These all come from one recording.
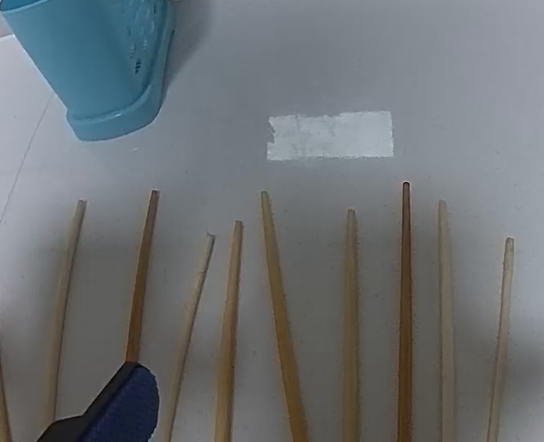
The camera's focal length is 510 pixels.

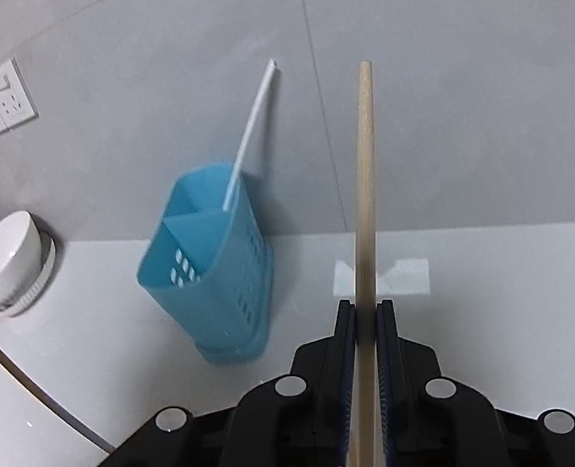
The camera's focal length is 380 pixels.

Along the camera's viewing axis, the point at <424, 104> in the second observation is 32 cm out.
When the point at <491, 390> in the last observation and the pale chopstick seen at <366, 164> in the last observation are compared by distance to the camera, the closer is the pale chopstick seen at <366, 164> in the last observation.
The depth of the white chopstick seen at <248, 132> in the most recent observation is 35 cm.
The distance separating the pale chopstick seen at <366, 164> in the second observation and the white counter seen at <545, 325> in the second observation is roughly 30 cm.
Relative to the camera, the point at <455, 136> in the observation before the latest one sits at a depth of 32 cm.
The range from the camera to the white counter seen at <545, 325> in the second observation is 31 cm.
